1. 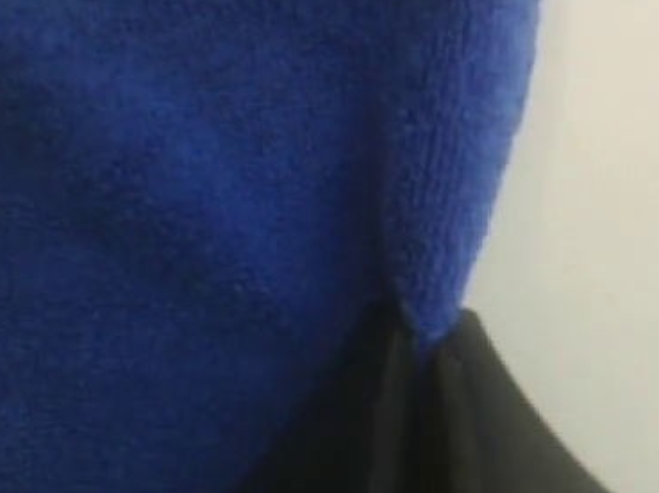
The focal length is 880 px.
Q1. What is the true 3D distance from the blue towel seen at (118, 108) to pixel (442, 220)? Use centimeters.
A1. 4.6

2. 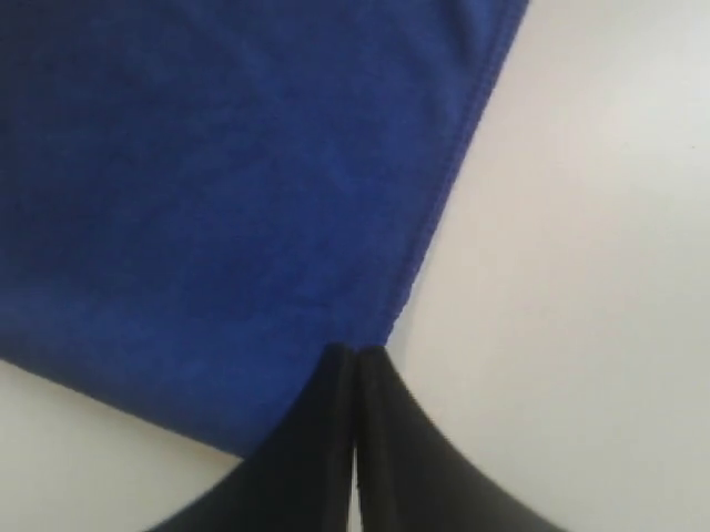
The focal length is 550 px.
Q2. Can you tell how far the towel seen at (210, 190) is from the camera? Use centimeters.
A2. 22.8

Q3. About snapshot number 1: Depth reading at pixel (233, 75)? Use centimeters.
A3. 12.2

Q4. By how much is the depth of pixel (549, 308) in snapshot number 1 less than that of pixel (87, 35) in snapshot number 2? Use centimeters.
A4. 9.7

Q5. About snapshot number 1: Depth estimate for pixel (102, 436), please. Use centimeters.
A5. 12.9

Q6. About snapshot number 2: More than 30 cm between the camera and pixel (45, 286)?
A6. no

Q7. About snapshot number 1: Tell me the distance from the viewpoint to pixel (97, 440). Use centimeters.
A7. 12.9

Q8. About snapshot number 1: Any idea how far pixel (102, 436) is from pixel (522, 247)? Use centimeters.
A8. 6.4

